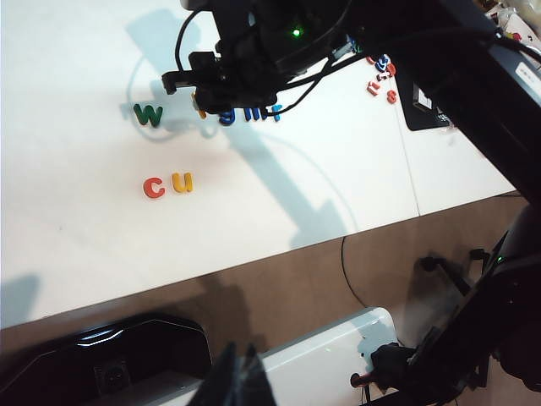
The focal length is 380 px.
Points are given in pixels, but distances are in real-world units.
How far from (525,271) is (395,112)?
47.3 centimetres

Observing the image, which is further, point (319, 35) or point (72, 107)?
point (72, 107)

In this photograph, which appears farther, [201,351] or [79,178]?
[201,351]

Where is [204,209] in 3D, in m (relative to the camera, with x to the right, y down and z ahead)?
(-0.091, 0.007, 0.476)

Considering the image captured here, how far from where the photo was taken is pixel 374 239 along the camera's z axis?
1.731 metres

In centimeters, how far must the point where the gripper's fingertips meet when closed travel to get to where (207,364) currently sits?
112.7

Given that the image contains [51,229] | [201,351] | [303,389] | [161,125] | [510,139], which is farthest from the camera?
[201,351]

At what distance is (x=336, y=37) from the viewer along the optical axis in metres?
0.272

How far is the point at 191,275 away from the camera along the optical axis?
0.453 m

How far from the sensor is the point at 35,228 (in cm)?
37.8

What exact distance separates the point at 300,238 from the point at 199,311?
81.7cm

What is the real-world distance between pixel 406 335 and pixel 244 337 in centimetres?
82.6

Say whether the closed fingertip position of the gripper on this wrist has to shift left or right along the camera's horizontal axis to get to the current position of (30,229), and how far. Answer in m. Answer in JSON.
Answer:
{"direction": "left", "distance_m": 0.232}

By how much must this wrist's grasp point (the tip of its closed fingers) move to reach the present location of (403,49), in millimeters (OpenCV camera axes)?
(89, -136, 151)

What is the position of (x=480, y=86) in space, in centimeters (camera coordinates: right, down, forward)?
(12.3, -7.1, 23.4)

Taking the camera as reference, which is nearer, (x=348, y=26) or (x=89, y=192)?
(x=348, y=26)

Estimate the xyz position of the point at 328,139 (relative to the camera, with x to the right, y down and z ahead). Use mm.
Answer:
(80, -102, 609)

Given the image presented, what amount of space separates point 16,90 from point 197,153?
0.195 metres

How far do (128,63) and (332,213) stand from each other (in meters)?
0.343

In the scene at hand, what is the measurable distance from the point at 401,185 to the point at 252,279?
0.813m

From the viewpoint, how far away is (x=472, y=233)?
214.5 cm

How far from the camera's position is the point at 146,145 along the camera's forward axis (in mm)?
450

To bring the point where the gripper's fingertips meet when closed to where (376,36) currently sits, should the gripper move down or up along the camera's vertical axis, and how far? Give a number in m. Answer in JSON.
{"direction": "up", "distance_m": 0.146}

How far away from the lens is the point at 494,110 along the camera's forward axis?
23.7 cm

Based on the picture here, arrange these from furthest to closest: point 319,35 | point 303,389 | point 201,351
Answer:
point 201,351
point 303,389
point 319,35

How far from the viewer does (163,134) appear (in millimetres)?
463

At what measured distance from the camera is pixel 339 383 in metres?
0.554
